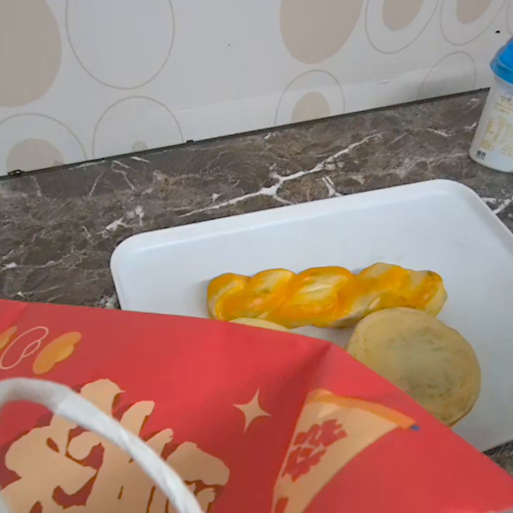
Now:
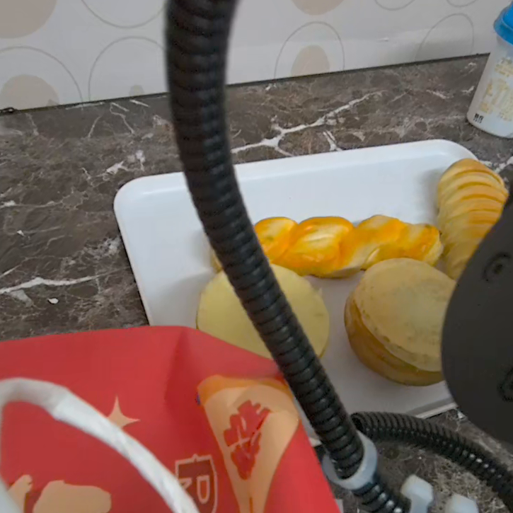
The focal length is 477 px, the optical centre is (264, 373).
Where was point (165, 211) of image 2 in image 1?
[162, 266]
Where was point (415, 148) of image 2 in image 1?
[416, 189]
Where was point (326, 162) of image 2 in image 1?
[324, 208]
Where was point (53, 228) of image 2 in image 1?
[52, 288]
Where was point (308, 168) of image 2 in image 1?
[307, 216]
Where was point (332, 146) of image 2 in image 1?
[331, 191]
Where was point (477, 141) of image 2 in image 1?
[481, 177]
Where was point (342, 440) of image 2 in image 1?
moved
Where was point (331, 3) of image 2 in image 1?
[328, 51]
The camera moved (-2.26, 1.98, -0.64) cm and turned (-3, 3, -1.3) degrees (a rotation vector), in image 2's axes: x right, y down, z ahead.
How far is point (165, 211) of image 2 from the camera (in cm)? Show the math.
In image 1: (162, 266)
Lens distortion: small, but non-square pixels can throw off triangulation
Estimated depth: about 41.1 cm
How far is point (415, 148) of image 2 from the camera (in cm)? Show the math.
In image 1: (416, 189)
Lens distortion: small, but non-square pixels can throw off triangulation
Estimated depth: about 50.5 cm
